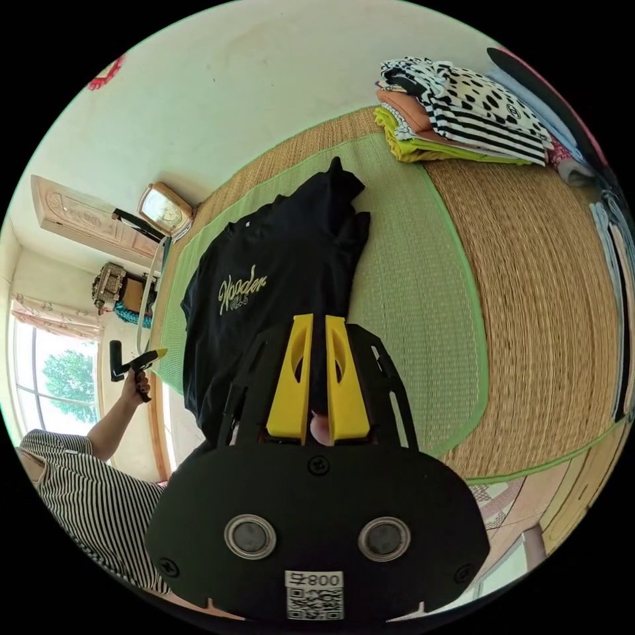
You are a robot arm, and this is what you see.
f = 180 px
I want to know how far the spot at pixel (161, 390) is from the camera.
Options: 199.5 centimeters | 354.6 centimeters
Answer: 199.5 centimeters
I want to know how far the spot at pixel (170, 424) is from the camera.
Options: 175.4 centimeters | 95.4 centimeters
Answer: 175.4 centimeters
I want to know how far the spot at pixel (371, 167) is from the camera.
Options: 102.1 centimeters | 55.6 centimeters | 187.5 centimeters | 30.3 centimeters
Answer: 30.3 centimeters
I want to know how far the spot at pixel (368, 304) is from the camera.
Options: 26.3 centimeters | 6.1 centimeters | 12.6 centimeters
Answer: 26.3 centimeters
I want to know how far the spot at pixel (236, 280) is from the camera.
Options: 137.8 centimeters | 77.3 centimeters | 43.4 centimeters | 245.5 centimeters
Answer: 43.4 centimeters
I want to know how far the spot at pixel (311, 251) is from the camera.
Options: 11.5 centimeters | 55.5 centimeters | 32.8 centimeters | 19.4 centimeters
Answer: 32.8 centimeters
